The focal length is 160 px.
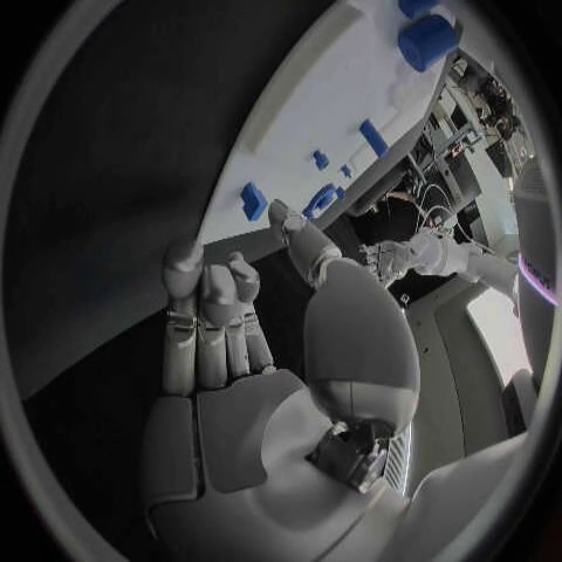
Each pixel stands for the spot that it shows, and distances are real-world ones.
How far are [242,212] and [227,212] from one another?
26 mm

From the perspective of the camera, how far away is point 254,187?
0.456 feet

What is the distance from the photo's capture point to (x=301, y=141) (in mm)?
109

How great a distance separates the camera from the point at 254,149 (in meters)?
0.09

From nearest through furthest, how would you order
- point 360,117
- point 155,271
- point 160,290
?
point 360,117 → point 155,271 → point 160,290

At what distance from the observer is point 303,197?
0.852 ft

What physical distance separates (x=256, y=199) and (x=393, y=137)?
345 mm

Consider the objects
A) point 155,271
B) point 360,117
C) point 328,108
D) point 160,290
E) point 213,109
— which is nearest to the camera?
point 213,109

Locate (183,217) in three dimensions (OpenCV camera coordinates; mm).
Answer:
(-83, -45, 122)

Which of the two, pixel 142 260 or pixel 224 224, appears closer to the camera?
pixel 142 260

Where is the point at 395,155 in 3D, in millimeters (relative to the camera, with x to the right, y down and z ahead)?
(415, -351, 393)

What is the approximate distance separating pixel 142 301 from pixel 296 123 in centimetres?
23.9

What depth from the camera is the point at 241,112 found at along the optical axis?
81 millimetres

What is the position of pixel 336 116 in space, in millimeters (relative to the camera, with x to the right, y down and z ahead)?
(51, -110, 100)

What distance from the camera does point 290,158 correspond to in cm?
12.1

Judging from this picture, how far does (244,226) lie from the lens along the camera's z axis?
0.688 feet

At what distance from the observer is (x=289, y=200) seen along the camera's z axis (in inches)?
9.25

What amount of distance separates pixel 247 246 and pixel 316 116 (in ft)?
0.74

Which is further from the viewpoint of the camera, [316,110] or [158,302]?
[158,302]

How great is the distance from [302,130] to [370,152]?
0.24 m

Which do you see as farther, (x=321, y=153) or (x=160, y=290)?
(x=160, y=290)

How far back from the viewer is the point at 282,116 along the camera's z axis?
3.07 inches

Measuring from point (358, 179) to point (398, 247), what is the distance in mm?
200
